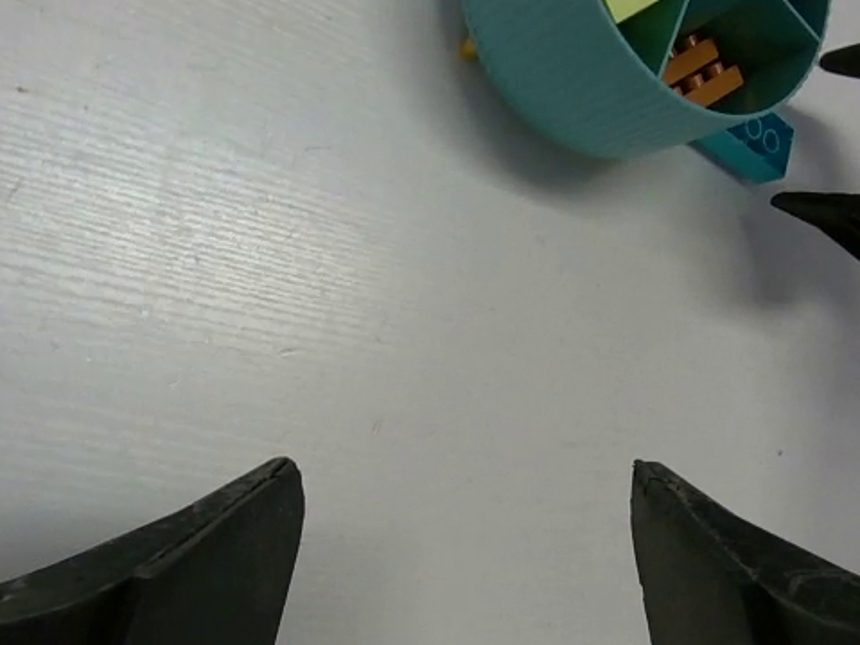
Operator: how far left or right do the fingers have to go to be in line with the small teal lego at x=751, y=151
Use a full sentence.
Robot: The lateral move that lines the hand up with the small teal lego at x=751, y=151 is 14.9 cm right.
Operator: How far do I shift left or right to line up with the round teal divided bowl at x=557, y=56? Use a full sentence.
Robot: The lateral shift required before the jaws line up with the round teal divided bowl at x=557, y=56 is 3.0 cm right.
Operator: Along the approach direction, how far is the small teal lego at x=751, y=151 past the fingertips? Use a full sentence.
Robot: To be level with the small teal lego at x=751, y=151, the gripper must still advance 27.1 cm.
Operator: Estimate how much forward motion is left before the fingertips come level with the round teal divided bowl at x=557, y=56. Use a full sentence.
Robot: The axial distance from the jaws to the round teal divided bowl at x=557, y=56 is 19.1 cm.
